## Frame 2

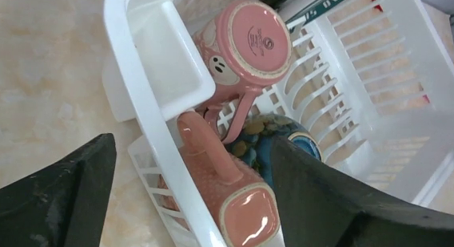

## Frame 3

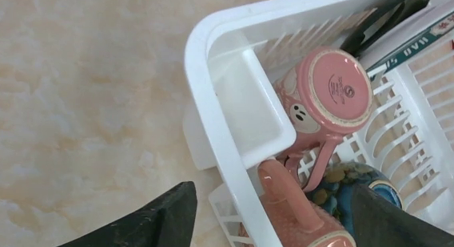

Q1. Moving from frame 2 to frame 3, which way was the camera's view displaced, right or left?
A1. left

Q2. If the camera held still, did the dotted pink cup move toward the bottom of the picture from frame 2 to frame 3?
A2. yes

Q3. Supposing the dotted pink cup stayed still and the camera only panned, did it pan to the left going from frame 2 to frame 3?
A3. yes

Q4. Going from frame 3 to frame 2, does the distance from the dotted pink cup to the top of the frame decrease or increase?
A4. decrease

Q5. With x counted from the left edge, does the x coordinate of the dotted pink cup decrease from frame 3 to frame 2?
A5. yes

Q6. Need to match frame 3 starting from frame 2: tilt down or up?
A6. up

